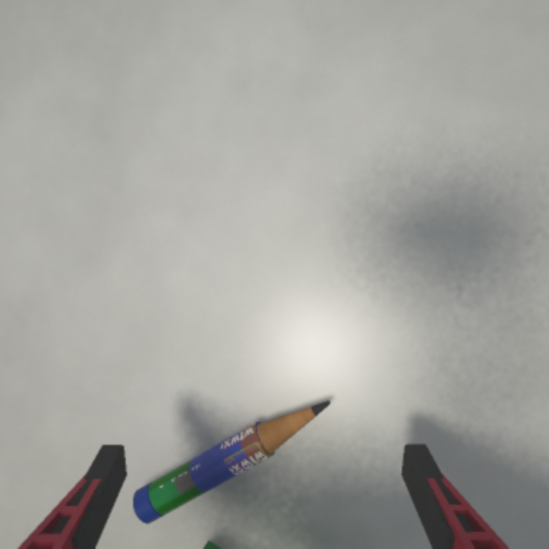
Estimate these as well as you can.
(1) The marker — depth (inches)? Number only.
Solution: 7.2
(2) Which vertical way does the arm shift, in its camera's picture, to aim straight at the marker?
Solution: down
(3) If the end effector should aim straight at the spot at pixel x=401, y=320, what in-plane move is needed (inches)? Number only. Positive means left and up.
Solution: [-2.3, +1.4]
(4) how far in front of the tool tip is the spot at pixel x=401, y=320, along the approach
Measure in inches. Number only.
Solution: 1.7
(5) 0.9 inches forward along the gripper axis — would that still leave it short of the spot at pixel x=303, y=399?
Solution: Yes.
